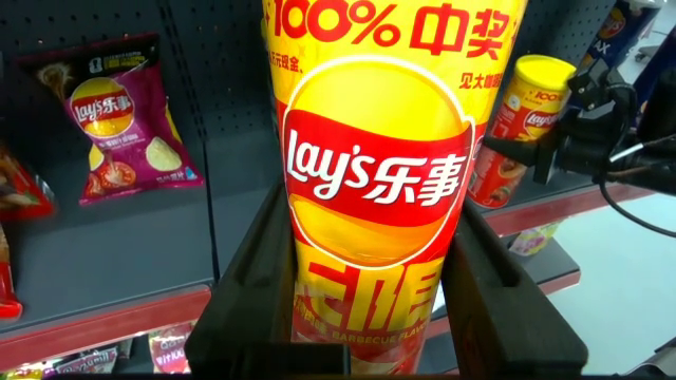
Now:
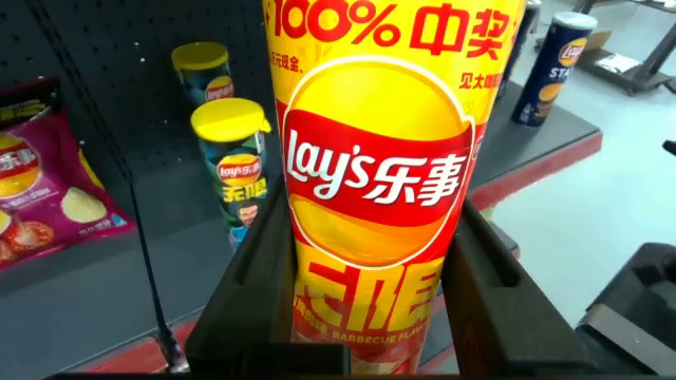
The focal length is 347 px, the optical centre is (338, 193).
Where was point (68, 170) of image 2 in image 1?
[154, 121]
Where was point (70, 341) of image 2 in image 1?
[139, 274]
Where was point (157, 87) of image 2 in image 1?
[242, 52]
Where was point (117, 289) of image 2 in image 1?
[183, 236]
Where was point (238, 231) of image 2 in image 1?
hidden
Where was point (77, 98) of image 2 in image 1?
[171, 55]
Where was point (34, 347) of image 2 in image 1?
[110, 273]
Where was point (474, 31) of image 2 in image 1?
on the gripper
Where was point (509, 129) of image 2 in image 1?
hidden
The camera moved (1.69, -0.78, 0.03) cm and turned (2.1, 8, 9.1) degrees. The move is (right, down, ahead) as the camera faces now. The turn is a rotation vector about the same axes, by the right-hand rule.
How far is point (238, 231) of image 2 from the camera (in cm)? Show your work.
Same point in image 1: hidden, so can't triangulate
Estimated depth ≈ 42.8 cm
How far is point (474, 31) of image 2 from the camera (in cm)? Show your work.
Same point in image 1: it moves with the camera, so can't triangulate
Estimated depth ≈ 6.4 cm
